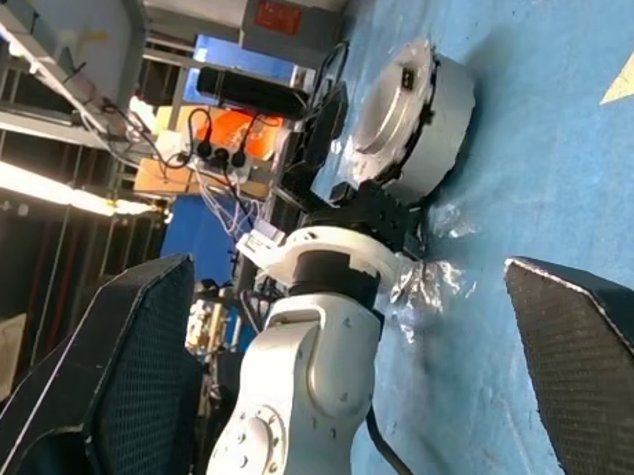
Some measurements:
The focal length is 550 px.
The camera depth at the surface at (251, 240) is 362mm.
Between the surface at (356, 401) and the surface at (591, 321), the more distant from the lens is the surface at (356, 401).
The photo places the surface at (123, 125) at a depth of 1026mm.
